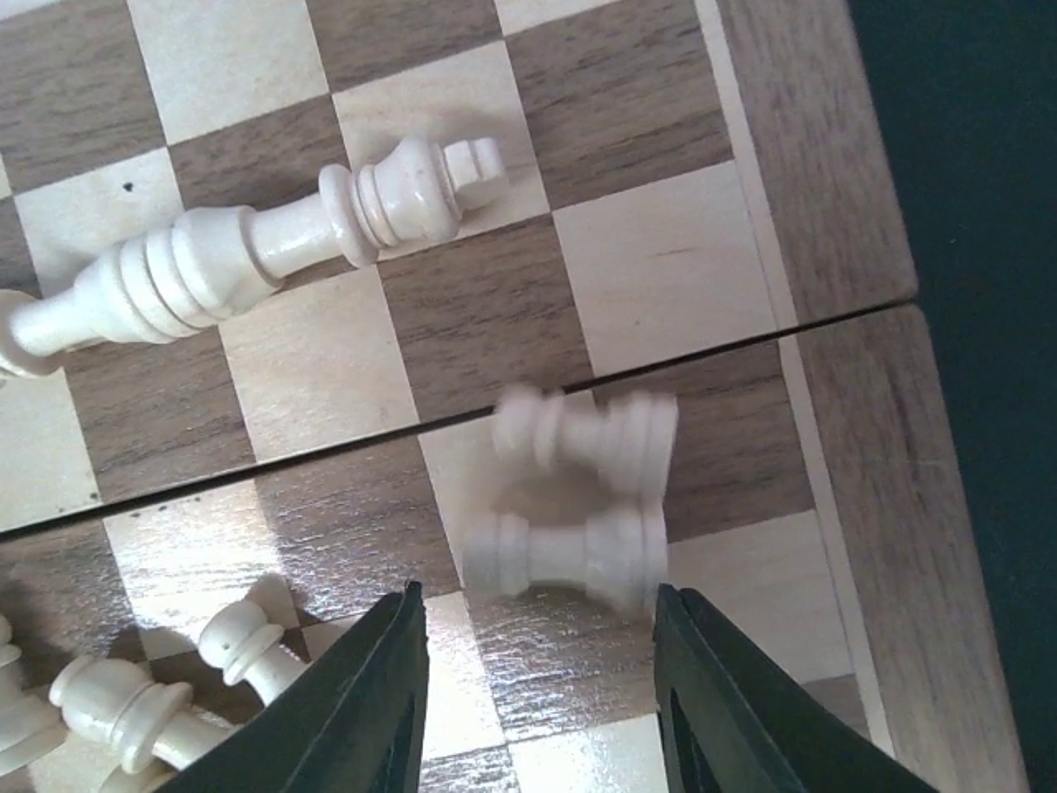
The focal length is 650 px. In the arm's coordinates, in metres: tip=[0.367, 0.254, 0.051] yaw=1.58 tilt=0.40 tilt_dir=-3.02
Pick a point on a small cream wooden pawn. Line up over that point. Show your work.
Small cream wooden pawn: at (611, 557)
Where the gripper would land: (544, 588)
Offset right in the picture ≈ 0.011 m
Offset up in the picture ≈ 0.007 m
Picture right, in the arm's axes = (cos(yaw), sin(yaw)) = (cos(1.58), sin(1.58)) = (-0.009, 1.000)
Picture up, in the arm's axes = (-sin(yaw), cos(yaw)) = (-1.000, -0.009)
Move = offset right × picture right + offset up × picture up = 0.011 × (-0.009, 1.000) + 0.007 × (-1.000, -0.009) = (-0.007, 0.011) m
Target = tip + move = (0.367, 0.254) + (-0.007, 0.011) = (0.360, 0.265) m
Distance to move = √((-0.007)² + 0.011²) = 0.013 m
Lined up before the move (within 0.02 m)? 0.013 < 0.02, so yes
